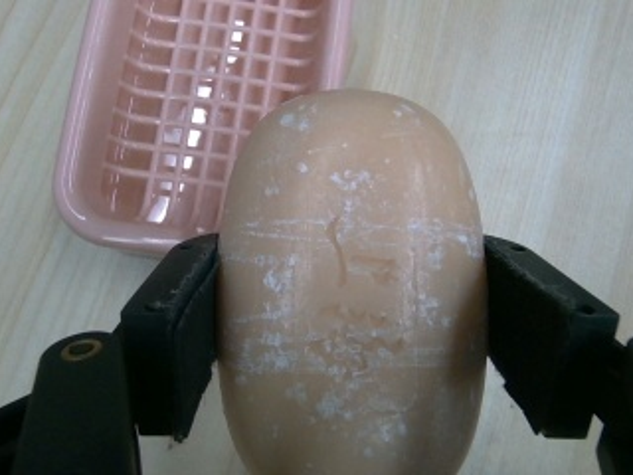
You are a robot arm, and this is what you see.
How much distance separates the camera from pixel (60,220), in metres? 0.160 metres
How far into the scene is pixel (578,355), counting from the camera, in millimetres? 68 millimetres
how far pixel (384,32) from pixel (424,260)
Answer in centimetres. 13.2 centimetres
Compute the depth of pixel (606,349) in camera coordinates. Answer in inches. 2.7 inches
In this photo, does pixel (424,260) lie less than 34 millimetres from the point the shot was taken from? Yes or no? no
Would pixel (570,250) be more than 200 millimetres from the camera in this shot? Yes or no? no
